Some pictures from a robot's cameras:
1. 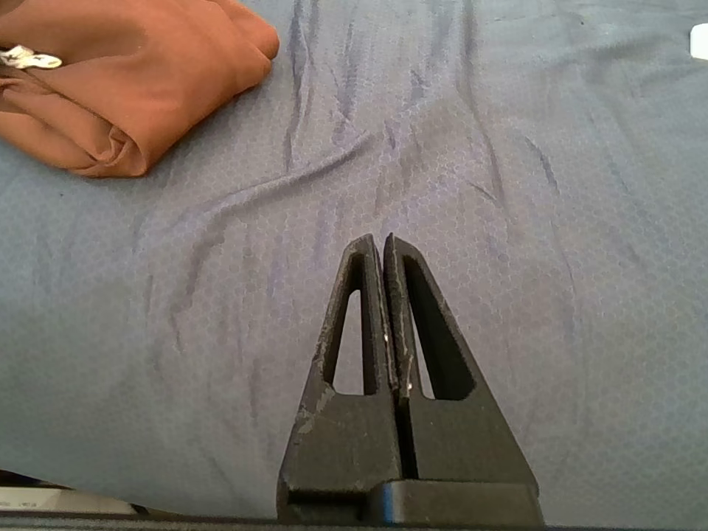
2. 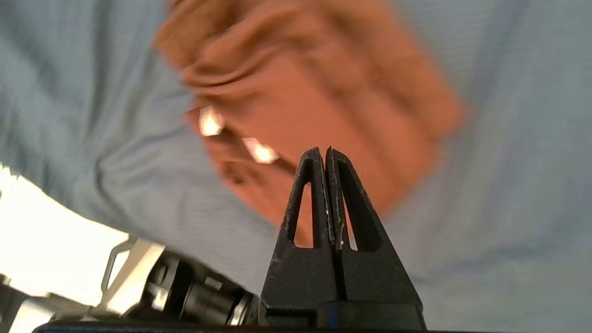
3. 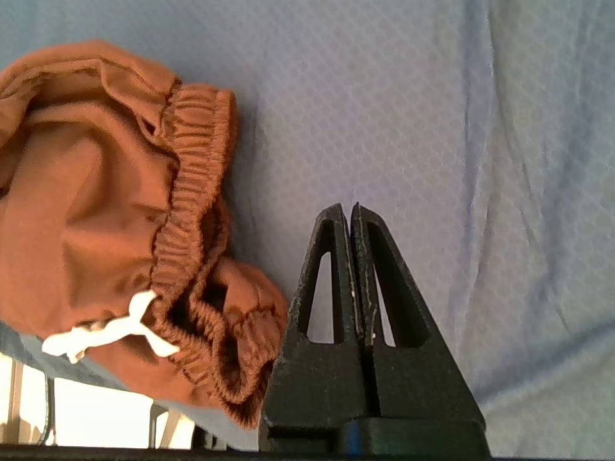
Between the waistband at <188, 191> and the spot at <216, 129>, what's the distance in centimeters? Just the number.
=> 4.2
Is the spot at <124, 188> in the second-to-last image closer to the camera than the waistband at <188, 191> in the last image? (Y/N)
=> N
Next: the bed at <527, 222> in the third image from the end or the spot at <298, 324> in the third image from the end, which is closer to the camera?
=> spot at <298, 324> in the third image from the end
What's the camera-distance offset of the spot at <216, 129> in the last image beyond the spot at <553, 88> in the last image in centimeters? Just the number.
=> 5.9
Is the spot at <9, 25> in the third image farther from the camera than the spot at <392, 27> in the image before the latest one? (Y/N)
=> Y
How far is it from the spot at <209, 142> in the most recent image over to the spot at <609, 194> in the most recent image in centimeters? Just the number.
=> 21.4
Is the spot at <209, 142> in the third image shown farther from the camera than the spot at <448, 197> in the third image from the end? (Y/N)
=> N
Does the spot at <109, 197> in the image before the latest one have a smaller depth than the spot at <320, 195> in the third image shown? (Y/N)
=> N
